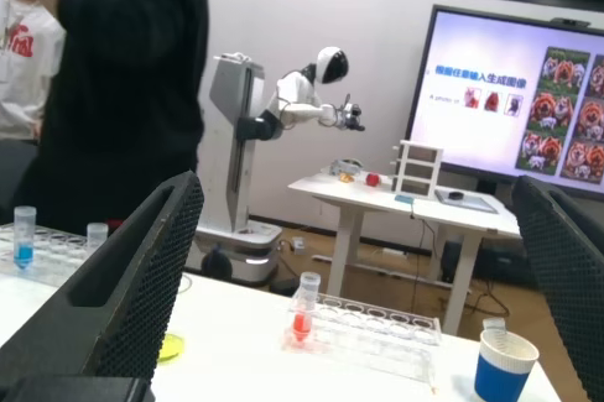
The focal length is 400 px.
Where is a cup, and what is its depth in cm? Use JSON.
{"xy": [508, 353], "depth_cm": 58.0}
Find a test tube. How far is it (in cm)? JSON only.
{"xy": [24, 212], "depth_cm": 70.3}
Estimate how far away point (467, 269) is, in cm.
189.8
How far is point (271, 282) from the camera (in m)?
2.537
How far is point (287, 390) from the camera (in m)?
0.543
